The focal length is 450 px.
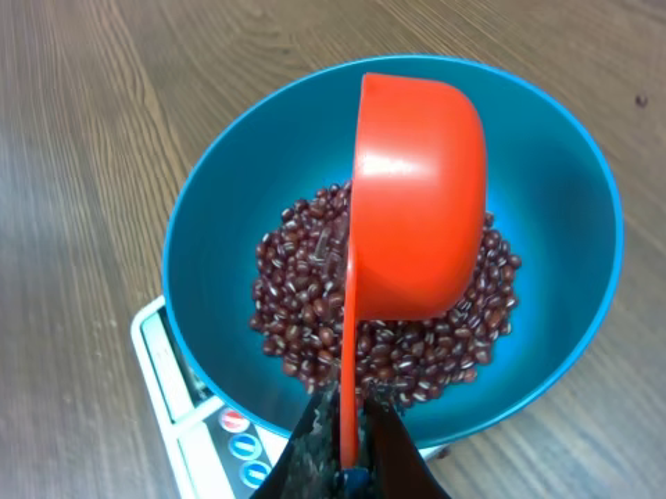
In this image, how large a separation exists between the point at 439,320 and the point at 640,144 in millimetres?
194

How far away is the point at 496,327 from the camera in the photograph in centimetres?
18.8

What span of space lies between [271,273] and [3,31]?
51.7 centimetres

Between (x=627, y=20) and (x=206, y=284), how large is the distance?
0.362 metres

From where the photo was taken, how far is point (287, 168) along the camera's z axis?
0.762 ft

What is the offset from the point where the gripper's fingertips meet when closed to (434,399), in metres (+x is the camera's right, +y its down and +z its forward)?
(0.035, 0.027, 0.086)

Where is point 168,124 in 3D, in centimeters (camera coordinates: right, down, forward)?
(-13.4, -10.3, 37.8)

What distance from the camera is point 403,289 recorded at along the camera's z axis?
87mm

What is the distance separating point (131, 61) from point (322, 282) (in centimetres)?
35.0

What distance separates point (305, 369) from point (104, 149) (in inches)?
11.41

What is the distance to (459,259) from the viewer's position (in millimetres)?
86

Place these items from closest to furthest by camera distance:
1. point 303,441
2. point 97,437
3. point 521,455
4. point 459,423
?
point 303,441, point 459,423, point 521,455, point 97,437

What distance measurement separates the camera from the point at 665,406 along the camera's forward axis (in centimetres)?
20.0

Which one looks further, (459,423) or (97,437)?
(97,437)

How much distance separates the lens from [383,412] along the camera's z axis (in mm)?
78

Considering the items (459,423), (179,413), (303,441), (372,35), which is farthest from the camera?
(372,35)

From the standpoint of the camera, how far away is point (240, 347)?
0.627 ft

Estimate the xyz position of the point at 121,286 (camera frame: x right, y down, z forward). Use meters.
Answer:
(-0.139, 0.024, 0.306)

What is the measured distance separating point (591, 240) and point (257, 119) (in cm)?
15.0

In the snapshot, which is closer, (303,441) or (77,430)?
(303,441)

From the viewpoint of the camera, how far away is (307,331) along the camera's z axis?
19.9 cm

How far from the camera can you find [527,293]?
19.3cm

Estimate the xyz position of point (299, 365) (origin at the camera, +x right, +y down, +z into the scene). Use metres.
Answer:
(-0.014, 0.049, 0.193)

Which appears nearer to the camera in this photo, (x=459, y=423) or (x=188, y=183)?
(x=459, y=423)

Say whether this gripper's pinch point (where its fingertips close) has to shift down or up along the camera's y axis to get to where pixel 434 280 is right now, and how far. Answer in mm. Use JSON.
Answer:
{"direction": "up", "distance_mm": 28}

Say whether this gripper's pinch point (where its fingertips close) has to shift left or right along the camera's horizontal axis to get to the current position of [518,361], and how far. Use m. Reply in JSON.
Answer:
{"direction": "right", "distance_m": 0.068}

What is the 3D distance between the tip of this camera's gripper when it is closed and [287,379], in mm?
101
